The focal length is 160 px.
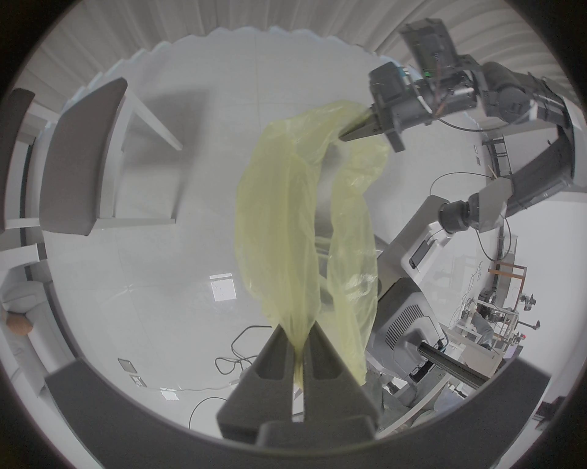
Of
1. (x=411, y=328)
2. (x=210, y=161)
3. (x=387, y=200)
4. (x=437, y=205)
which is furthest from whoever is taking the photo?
(x=387, y=200)

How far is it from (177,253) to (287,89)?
94.9 centimetres

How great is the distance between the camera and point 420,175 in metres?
0.862

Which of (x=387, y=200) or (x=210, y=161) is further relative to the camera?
(x=387, y=200)

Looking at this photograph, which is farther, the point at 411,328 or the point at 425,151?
the point at 425,151

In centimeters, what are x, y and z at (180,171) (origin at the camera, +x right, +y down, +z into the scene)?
(-49.3, -28.0, 57.0)

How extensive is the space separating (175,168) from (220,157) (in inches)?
8.28

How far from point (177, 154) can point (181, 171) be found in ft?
0.290

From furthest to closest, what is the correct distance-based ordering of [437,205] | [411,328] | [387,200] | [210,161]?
[387,200], [210,161], [437,205], [411,328]

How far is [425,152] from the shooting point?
0.869 metres

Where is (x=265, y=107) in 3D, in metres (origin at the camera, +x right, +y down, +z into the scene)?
(-0.133, -0.606, 0.613)

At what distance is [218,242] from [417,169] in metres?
1.276

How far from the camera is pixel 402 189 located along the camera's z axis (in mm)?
836

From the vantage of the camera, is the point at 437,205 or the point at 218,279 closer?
the point at 437,205

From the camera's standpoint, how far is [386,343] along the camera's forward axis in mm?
252

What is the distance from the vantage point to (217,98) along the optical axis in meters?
0.554

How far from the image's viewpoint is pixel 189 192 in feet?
1.942

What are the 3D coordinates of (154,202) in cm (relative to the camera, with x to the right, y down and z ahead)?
(-61.7, -14.7, 55.7)

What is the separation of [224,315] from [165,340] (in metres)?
0.424

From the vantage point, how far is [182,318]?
63.3 cm

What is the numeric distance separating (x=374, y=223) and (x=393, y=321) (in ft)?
2.113

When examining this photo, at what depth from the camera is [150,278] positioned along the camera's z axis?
581mm

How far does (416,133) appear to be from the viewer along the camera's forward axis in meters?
0.852
